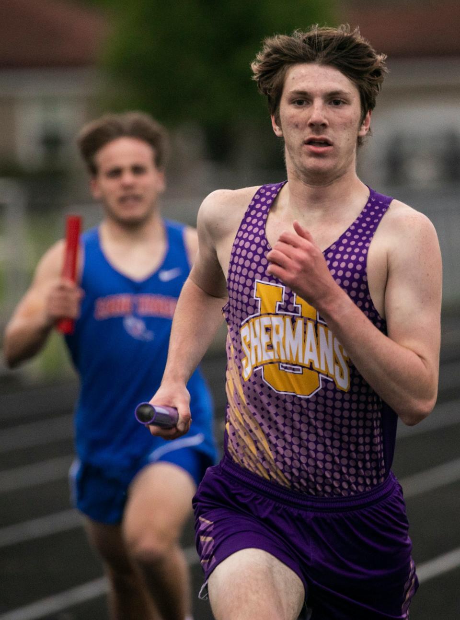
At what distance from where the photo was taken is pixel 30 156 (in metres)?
73.3

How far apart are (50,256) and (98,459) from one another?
115 cm

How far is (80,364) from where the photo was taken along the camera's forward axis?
10133 mm

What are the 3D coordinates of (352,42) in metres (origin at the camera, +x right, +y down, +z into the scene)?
(0.33, -0.72, 6.01)

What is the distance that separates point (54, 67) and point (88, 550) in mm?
59807

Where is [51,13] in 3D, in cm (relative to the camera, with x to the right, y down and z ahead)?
(-634, -1057, 7900)

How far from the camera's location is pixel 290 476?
20.6 feet

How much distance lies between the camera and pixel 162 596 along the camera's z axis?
8.95 metres

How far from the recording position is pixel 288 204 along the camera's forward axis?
21.0 ft

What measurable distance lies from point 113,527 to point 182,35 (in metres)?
51.3

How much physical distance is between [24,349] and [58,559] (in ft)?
13.0

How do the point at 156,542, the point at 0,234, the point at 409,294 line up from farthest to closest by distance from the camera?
1. the point at 0,234
2. the point at 156,542
3. the point at 409,294

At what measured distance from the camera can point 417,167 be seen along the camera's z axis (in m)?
75.8

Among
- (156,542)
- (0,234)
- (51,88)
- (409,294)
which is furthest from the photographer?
(51,88)

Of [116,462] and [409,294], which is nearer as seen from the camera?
[409,294]

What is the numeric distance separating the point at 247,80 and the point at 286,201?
174 feet

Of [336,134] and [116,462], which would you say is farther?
[116,462]

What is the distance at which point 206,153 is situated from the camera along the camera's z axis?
226 feet

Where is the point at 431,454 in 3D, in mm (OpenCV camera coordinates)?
(1765, 1268, 19422)

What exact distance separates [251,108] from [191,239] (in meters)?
50.4

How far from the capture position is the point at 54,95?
7225cm

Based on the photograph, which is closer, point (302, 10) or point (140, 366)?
point (140, 366)

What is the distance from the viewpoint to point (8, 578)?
42.2ft
